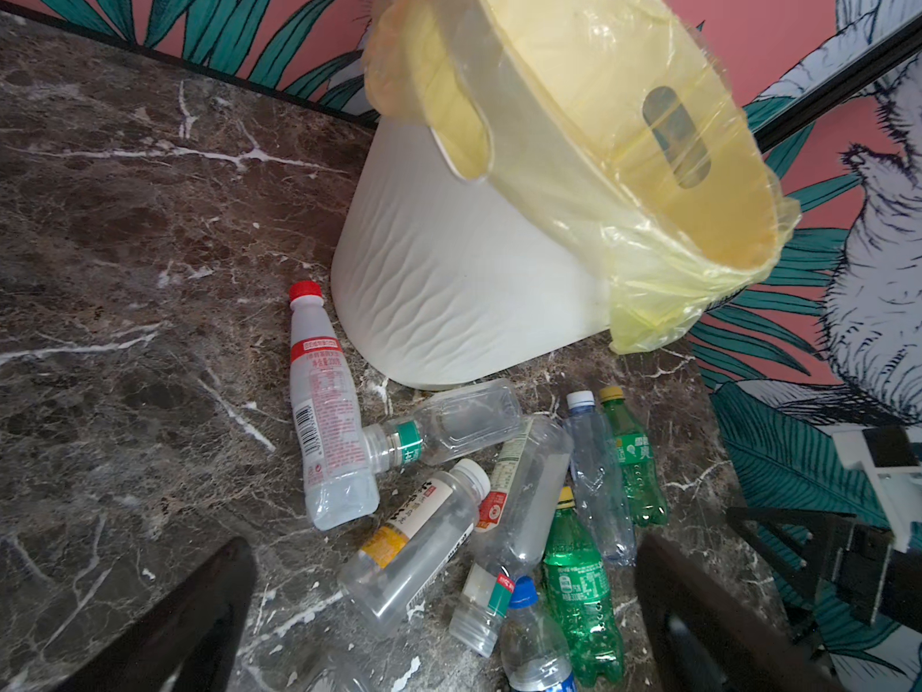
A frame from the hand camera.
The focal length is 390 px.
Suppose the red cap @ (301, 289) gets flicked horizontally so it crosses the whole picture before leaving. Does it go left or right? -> Right.
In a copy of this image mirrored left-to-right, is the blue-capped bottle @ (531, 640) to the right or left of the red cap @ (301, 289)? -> Left.
